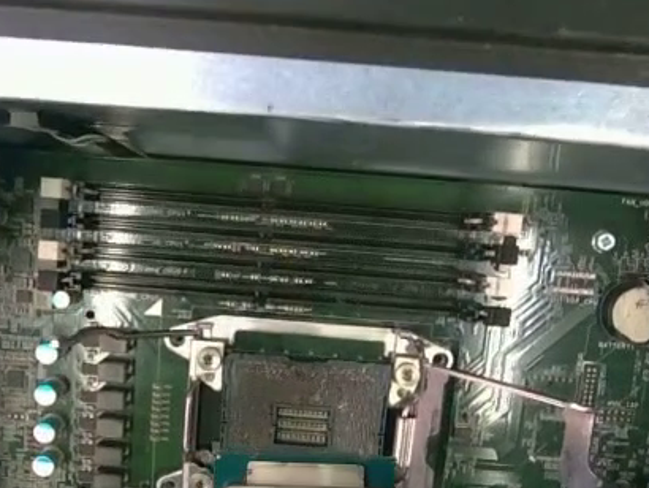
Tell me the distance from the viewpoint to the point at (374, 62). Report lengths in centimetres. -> around 7.2 centimetres
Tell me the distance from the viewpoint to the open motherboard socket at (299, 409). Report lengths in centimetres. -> around 22.1 centimetres
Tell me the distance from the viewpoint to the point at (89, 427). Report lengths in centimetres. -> around 21.8 centimetres
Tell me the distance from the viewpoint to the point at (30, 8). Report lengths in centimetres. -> around 6.9 centimetres
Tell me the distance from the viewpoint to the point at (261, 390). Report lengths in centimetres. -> around 22.0 centimetres
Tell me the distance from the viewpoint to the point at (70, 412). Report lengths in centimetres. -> around 21.8 centimetres
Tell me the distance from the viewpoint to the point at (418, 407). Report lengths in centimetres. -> around 21.8 centimetres
